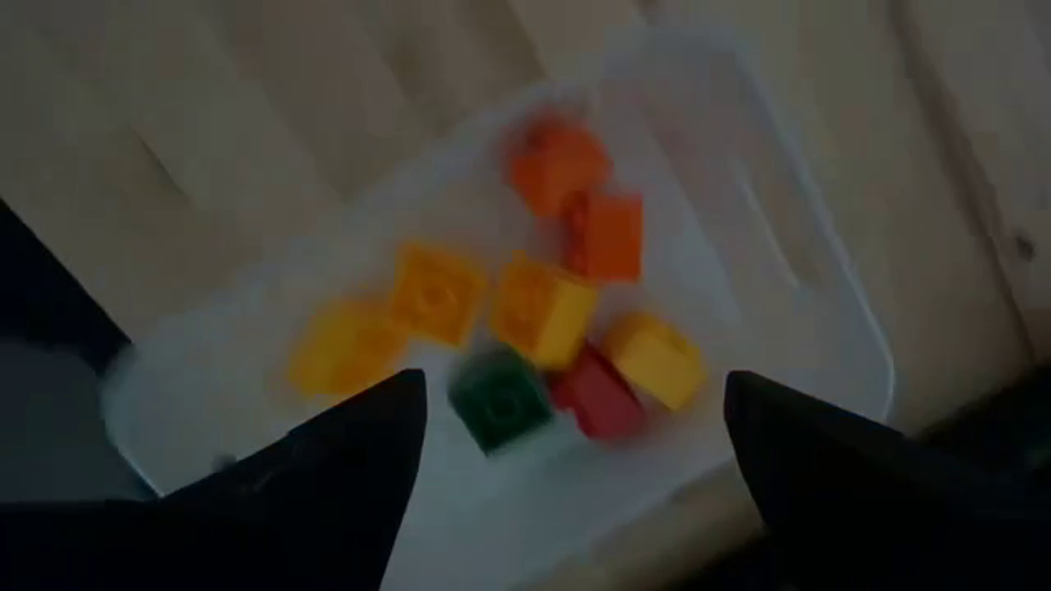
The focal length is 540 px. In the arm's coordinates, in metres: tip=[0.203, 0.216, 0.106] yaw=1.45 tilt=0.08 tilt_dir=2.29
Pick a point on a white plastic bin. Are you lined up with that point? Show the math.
White plastic bin: at (772, 230)
Spot straight below the gripper: (548, 280)
Error right in the picture ~ 0.097 m
Error up in the picture ~ 0.012 m
Picture right, in the arm's axes = (cos(yaw), sin(yaw)) = (cos(1.45), sin(1.45)) = (0.121, 0.993)
Picture up, in the arm's axes = (-sin(yaw), cos(yaw)) = (-0.993, 0.121)
Move = error right * picture right + error up * picture up = 0.097 * (0.121, 0.993) + 0.012 * (-0.993, 0.121) = (0.000, 0.098) m
Target = tip + move = (0.203, 0.216) + (0.000, 0.098) = (0.203, 0.314) m
Distance to move = sqrt(0.000**2 + 0.098**2) = 0.098 m
Lined up (within 0.02 m)? 0.098 >= 0.02, so no
